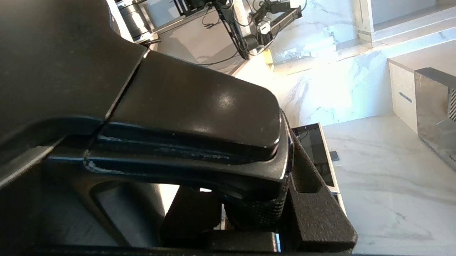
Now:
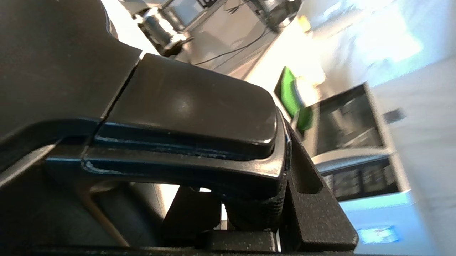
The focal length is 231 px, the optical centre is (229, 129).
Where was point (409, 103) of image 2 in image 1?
[345, 147]
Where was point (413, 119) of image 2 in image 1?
[347, 162]
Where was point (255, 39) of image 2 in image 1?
[223, 58]
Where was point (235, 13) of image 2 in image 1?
[210, 29]
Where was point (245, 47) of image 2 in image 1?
[213, 64]
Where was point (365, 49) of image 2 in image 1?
[317, 92]
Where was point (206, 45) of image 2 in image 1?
[173, 51]
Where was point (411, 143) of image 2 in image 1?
[343, 182]
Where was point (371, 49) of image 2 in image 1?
[321, 94]
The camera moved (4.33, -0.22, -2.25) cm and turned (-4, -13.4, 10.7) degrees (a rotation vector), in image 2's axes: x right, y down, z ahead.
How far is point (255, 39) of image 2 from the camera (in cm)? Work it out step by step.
Match in image 1: (223, 58)
Lens distortion: small
Corrected for the turn = (223, 58) rotated by (4, 13.4, -10.7) degrees = (263, 36)
Shift in x = 263 - 255 = 8 px, too small to triangulate
Estimated depth ≈ 136.9 cm
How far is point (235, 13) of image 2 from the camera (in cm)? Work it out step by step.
Match in image 1: (210, 29)
Lens distortion: small
Corrected for the turn = (210, 29) rotated by (4, 13.4, -10.7) degrees = (244, 10)
Shift in x = 244 - 235 = 9 px, too small to triangulate
Estimated depth ≈ 132.6 cm
